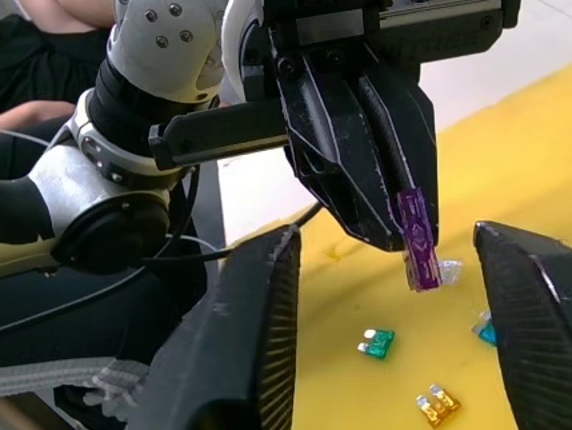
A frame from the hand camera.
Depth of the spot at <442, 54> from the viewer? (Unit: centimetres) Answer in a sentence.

The camera is separated from the spot at <442, 54> by 16.0 cm.

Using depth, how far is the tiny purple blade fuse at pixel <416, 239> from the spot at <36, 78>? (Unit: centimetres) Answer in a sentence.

In the real scene, the tiny purple blade fuse at pixel <416, 239> and the spot at <36, 78> are separated by 121.6 cm, point to point.

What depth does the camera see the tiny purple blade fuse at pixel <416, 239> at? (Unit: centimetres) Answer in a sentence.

The depth of the tiny purple blade fuse at pixel <416, 239> is 9.8 cm.

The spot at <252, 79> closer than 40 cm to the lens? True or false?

true

